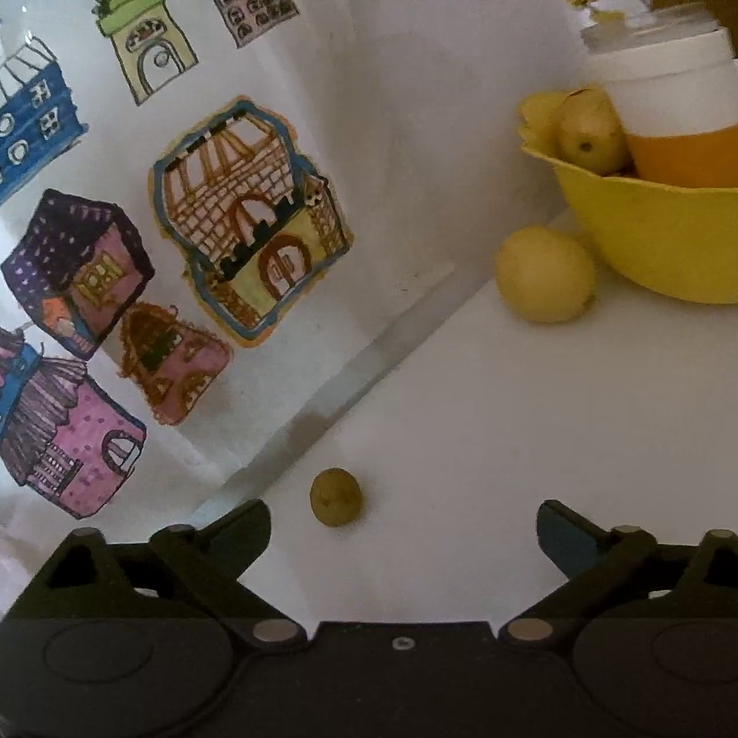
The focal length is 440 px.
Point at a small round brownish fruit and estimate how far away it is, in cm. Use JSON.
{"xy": [335, 497], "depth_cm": 20.7}
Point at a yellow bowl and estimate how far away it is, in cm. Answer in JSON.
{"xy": [694, 245], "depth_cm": 16.3}
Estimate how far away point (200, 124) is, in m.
0.144
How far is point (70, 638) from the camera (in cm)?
4.1
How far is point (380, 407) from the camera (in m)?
0.259
